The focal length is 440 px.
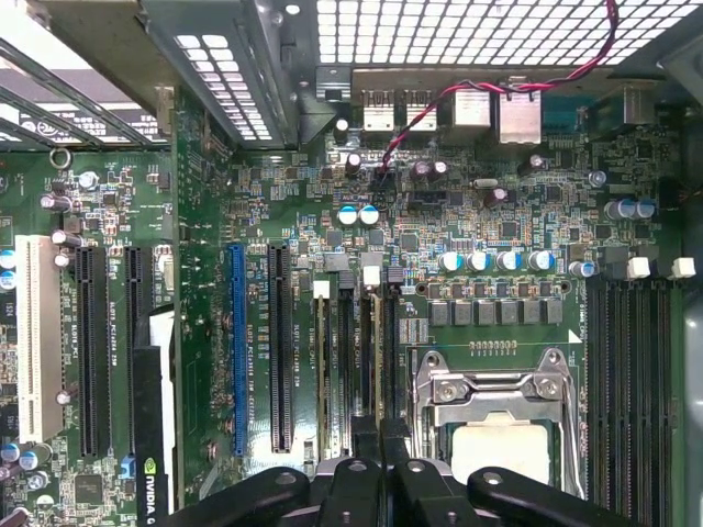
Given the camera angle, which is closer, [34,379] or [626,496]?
[34,379]

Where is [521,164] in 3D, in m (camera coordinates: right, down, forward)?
(0.077, -0.048, 0.195)

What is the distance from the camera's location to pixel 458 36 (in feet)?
0.459

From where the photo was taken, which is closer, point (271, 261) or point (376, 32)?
point (376, 32)

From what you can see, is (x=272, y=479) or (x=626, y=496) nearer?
(x=272, y=479)

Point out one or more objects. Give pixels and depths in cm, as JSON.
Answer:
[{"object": "CPU socket", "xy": [501, 422], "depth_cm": 19.2}]

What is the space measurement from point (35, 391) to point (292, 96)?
0.158 m

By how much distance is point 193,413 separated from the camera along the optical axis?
13.3 centimetres

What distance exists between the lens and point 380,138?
190mm

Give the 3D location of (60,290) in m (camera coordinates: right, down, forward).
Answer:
(-0.127, 0.009, 0.190)

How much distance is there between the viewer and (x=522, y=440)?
19.1 cm

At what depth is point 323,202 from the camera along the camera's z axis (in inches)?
7.66

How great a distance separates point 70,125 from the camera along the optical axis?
16.3 centimetres

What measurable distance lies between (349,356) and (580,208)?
12.6 centimetres

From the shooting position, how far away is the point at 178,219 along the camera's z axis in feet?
0.403

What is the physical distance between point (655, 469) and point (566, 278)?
97 millimetres

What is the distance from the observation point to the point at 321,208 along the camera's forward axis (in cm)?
19.5

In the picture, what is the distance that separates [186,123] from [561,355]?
0.181 meters
